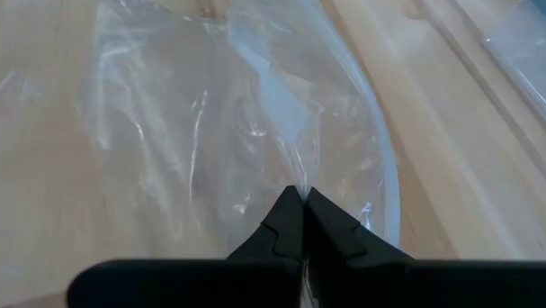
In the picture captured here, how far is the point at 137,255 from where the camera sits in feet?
0.42

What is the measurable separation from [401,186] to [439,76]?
0.12 m

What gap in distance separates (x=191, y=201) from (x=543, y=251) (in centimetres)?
22.0

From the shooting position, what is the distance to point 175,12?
0.20m

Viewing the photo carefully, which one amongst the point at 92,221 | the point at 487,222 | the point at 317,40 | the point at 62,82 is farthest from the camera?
the point at 317,40

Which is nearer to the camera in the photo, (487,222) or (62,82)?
(62,82)

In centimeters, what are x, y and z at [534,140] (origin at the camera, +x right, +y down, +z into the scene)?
(21.4, -1.1, 23.6)

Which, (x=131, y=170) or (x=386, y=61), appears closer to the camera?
(x=131, y=170)

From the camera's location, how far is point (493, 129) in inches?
9.05

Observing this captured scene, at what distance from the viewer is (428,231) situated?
0.17m

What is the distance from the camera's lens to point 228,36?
203 millimetres

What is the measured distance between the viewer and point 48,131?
145 mm

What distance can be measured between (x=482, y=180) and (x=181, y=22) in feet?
0.77

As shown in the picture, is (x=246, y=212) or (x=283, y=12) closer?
(x=246, y=212)

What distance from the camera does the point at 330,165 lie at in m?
0.18

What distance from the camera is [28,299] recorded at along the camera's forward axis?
113 mm

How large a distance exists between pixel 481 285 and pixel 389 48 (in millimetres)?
248

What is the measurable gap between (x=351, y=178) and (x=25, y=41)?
0.20 m

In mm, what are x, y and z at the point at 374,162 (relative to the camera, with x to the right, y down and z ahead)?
(65, 5, 186)

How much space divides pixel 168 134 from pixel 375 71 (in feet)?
0.53

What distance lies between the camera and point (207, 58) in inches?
7.46

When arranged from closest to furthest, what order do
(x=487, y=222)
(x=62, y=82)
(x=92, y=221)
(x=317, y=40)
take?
(x=92, y=221)
(x=62, y=82)
(x=487, y=222)
(x=317, y=40)

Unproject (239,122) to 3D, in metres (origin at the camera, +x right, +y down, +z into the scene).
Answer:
(-0.019, -0.018, 0.170)
